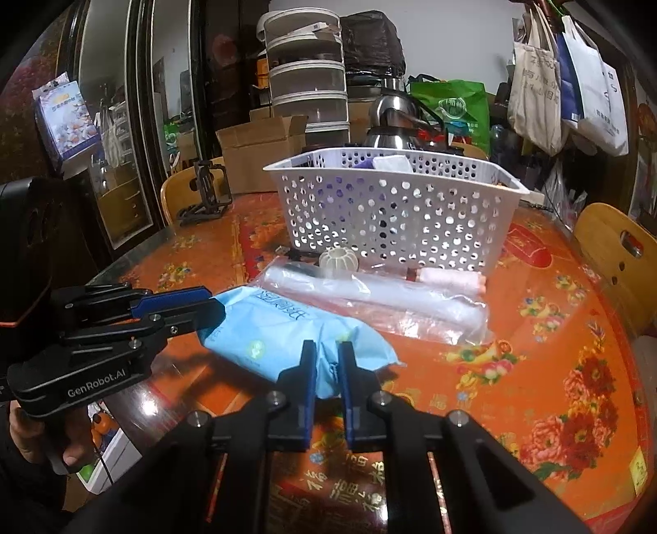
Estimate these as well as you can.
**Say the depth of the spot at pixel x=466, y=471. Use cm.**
roughly 4.5 centimeters

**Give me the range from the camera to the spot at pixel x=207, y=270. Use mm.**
roughly 339 millimeters

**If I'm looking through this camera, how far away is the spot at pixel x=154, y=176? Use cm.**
roughly 75.6 centimeters

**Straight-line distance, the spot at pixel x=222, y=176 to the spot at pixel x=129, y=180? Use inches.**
roughly 24.6 inches

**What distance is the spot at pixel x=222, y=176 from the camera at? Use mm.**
roughly 744 millimeters

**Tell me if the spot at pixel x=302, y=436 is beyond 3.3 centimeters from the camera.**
yep

